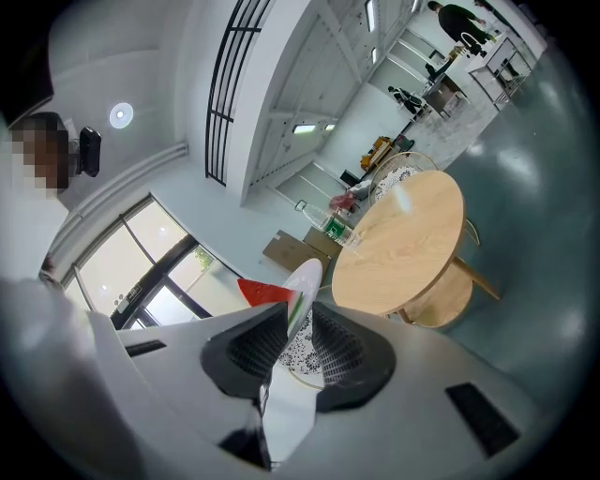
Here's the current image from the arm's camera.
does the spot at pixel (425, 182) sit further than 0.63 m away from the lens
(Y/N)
N.
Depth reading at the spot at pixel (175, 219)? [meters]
2.42
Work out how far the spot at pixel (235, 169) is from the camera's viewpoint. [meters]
2.35
